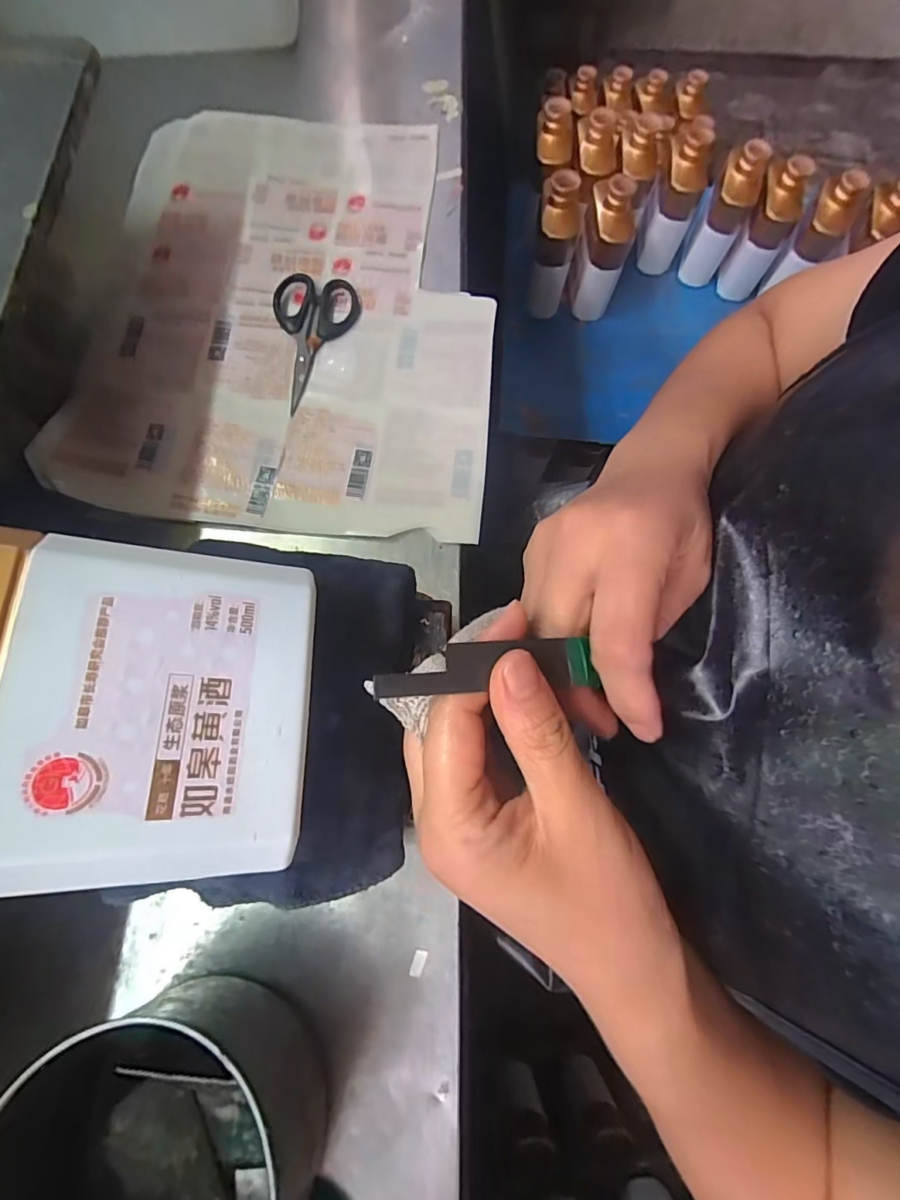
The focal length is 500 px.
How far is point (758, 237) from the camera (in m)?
0.72
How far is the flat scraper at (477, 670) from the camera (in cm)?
16.3
